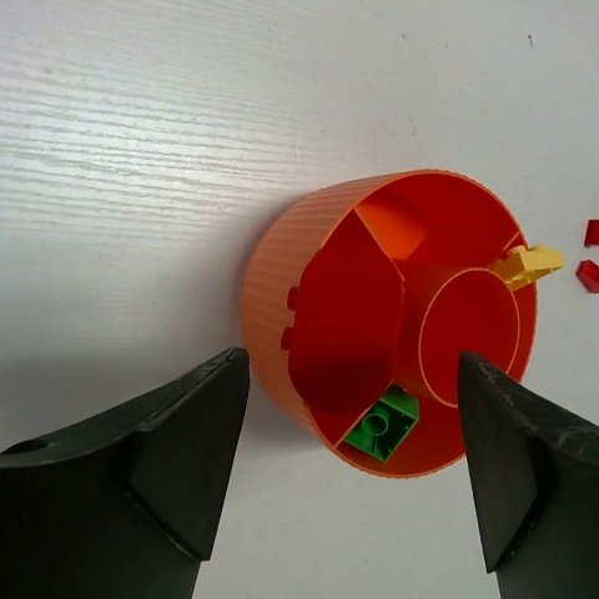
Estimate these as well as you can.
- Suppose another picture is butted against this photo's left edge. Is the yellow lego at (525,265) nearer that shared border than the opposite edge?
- No.
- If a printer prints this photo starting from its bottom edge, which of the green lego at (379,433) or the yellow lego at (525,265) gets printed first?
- The green lego.
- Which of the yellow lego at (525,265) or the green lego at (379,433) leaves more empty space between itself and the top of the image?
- The green lego.
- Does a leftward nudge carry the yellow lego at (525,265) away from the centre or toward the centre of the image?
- Toward the centre.
